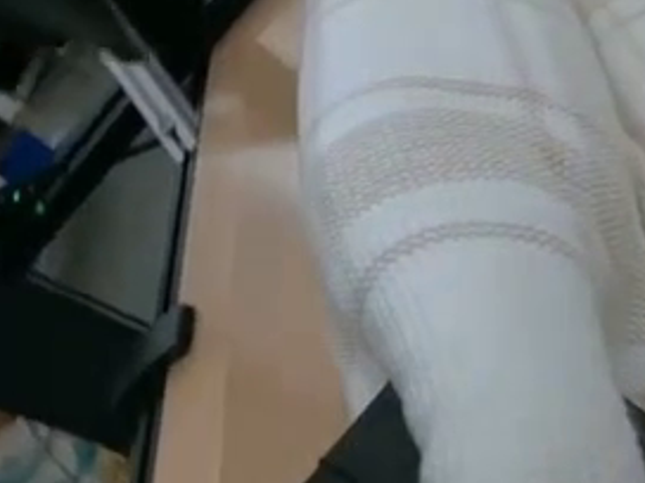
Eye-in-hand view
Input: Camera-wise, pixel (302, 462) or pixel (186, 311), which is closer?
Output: Pixel (302, 462).
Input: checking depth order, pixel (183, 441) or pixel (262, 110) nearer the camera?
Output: Pixel (183, 441).
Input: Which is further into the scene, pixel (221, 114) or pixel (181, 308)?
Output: Pixel (221, 114).
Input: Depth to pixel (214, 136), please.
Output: About 281 mm.
